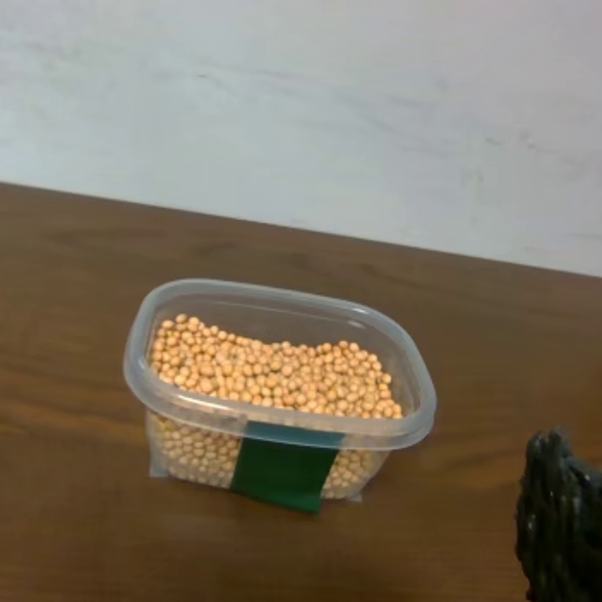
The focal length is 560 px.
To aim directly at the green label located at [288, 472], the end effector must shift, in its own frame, down.
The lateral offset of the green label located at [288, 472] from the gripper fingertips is 0.028 m to the right.
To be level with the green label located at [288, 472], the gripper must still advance 0.147 m.
